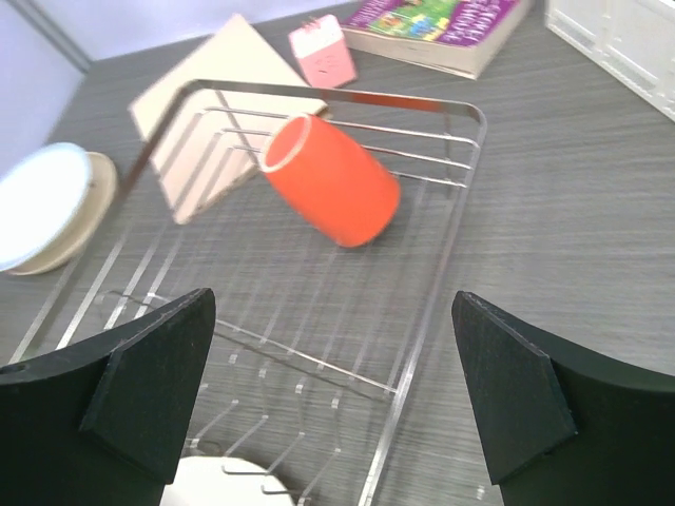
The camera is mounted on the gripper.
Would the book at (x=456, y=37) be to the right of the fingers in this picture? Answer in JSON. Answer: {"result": true}
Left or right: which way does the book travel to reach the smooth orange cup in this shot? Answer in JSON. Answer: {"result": "left"}
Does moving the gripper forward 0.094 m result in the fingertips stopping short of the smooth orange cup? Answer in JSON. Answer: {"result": true}
